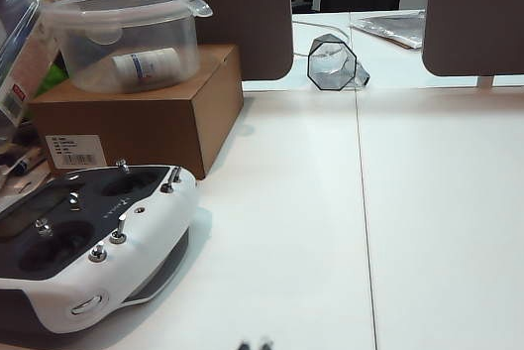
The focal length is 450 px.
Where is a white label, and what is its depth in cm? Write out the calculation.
Location: (76, 150)
Edge pixels: (51, 152), (103, 152)
Size in the image = 103 - 51 = 52 px
Physical size: about 5.9 cm
Depth = focal length * physical size / size in the image = 450 * 5.9 / 52 = 51.1 cm
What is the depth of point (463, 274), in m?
0.348
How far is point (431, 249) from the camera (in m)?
0.376
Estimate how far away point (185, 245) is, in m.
0.383
